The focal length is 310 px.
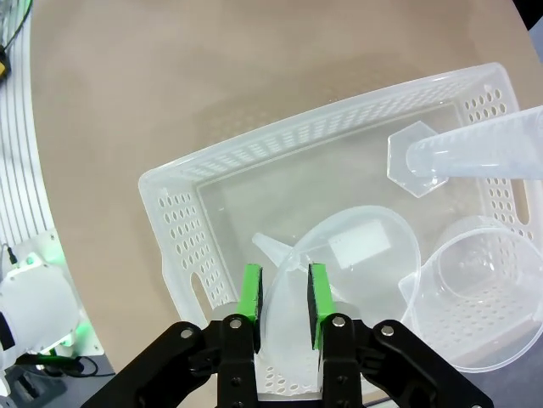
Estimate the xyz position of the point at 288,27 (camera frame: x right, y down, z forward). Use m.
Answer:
(0.015, -0.167, 0.248)

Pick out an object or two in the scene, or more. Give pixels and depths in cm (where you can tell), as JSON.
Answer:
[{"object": "basket", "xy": [173, 247], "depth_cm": 20.8}, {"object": "clear beaker", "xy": [478, 302]}, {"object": "cylinder", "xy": [475, 153], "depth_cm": 14.2}, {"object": "funnel", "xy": [360, 247]}]

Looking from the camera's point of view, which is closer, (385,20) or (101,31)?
(385,20)

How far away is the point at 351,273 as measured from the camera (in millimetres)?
260

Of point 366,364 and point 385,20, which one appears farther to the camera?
point 385,20

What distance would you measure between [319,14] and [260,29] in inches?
2.24

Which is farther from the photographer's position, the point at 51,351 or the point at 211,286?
the point at 51,351

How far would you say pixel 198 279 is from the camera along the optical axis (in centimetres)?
28.1

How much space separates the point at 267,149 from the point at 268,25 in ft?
0.408

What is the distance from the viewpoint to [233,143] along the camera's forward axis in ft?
0.629

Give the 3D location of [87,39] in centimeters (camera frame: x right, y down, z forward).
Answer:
(-21.0, -19.3, 26.6)

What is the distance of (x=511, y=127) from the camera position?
10.6cm

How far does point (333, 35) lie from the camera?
0.246m

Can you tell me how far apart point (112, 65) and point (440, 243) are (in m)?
0.372

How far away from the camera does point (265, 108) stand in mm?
259

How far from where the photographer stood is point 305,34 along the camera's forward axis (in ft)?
0.814

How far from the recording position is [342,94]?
0.252m

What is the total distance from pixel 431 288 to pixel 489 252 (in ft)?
0.240
